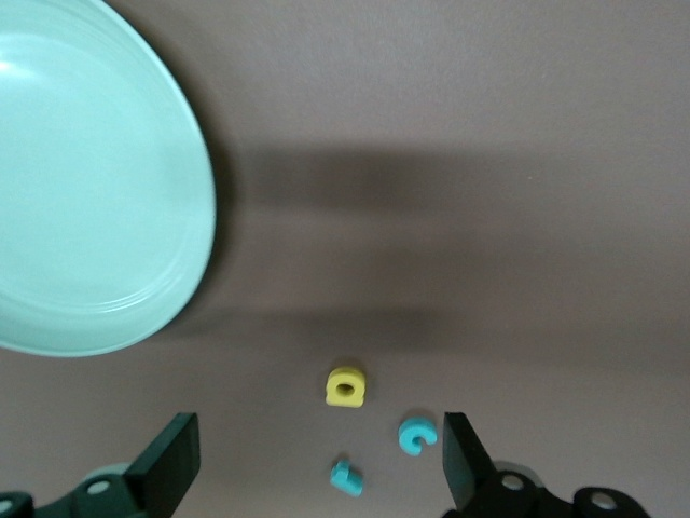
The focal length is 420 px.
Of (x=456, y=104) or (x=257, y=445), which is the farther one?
(x=257, y=445)

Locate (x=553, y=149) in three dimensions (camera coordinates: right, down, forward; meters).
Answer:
(0.105, -0.058, 0.213)

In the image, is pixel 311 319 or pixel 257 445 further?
pixel 257 445

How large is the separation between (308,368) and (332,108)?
0.517ft

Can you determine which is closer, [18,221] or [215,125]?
[215,125]

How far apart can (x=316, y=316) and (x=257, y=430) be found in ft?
0.331

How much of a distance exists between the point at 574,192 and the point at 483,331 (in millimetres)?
93

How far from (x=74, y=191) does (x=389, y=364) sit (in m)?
0.208

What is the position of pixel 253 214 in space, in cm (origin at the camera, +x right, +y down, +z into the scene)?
(-5.2, -2.7, 23.1)

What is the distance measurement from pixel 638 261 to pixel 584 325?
0.047m

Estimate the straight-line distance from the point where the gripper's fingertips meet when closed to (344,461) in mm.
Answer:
153

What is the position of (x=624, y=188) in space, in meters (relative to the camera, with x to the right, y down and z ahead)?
(0.146, -0.040, 0.218)

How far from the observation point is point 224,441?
295 mm

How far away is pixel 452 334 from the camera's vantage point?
25.5 cm

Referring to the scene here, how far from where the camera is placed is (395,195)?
22.5cm

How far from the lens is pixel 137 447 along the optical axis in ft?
0.989

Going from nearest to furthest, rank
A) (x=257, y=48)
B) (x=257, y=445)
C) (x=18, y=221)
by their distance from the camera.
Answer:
(x=257, y=48), (x=18, y=221), (x=257, y=445)

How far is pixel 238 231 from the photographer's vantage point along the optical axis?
235 millimetres

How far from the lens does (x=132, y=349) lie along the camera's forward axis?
10.61 inches

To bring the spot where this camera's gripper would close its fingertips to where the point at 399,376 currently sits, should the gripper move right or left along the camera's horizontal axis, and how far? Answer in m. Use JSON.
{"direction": "right", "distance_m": 0.043}

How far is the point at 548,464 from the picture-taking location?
0.290 metres

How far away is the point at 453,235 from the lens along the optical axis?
0.231 metres

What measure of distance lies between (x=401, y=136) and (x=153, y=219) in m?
0.142

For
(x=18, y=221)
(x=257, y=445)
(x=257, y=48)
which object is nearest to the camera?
(x=257, y=48)

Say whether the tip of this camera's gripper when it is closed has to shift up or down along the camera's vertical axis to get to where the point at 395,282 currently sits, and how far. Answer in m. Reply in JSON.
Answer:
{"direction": "up", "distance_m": 0.052}

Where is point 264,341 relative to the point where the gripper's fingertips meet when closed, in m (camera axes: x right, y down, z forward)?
(-0.042, -0.013, 0.098)

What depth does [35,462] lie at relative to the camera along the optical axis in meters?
0.312
